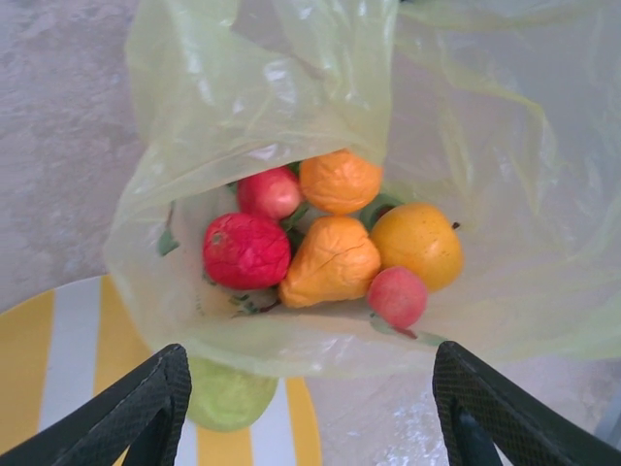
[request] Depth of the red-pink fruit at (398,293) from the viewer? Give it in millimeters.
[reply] 268 millimeters
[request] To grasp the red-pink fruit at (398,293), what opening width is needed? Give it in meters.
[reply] 0.042 meters
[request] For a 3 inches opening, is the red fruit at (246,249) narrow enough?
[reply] Yes
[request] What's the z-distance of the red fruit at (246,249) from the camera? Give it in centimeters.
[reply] 26.3 centimeters
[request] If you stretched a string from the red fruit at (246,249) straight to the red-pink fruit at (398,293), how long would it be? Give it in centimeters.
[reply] 11.1 centimeters
